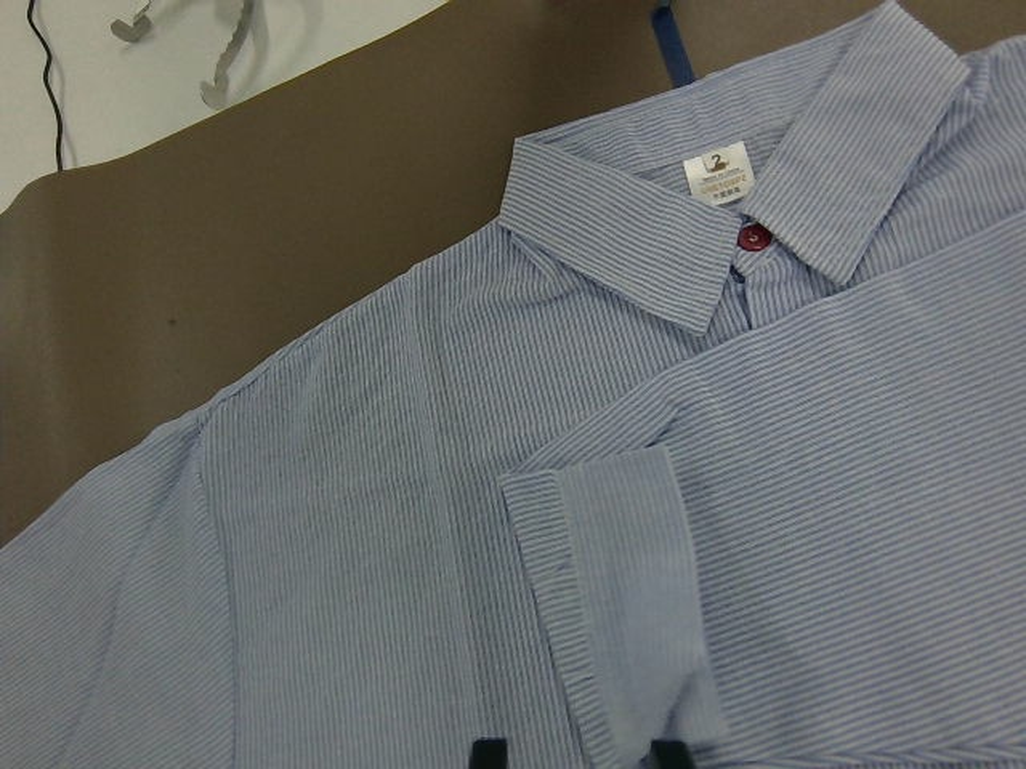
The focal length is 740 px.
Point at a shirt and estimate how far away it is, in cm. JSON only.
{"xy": [286, 583], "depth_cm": 31.6}
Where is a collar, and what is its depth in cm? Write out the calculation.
Pixel: (856, 96)
Endpoints: (554, 257), (943, 113)
Size in the image = √((943 - 554)² + (257 - 113)²) = 415 px
Real size ≈ 15.9 cm
Depth = focal length × real size / size in the image = 740 × 15.9 / 415 = 28.4 cm
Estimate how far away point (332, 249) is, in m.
0.361
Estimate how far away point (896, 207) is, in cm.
28.4
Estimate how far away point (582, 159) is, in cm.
32.5
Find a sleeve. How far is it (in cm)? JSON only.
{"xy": [116, 624], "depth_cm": 33.5}
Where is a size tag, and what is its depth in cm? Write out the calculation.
Pixel: (722, 177)
Endpoints: (689, 187), (750, 166)
Size in the image = √((750 - 689)² + (187 - 166)²) = 65 px
Real size ≈ 2.6 cm
Depth = focal length × real size / size in the image = 740 × 2.6 / 65 = 29.6 cm
